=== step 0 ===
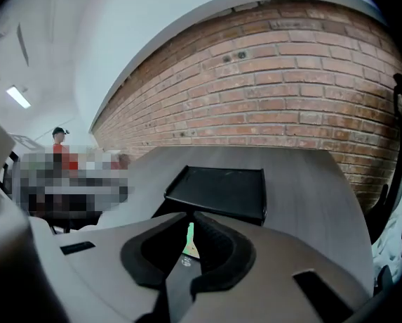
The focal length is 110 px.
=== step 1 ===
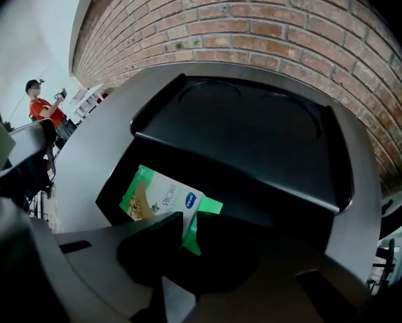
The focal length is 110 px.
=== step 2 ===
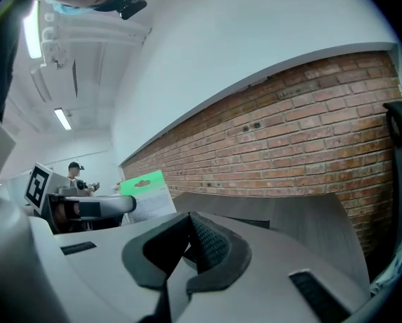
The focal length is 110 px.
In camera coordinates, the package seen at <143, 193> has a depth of 14.4 cm.
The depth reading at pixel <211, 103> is 64.7 cm.
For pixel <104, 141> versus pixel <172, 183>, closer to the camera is pixel <172, 183>.
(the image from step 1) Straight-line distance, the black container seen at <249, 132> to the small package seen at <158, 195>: 12.0 cm.
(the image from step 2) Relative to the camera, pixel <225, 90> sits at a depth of 50.9 cm.
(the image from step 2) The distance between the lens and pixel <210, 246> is 7.0 cm.
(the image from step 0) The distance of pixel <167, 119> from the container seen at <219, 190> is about 65.7 cm.
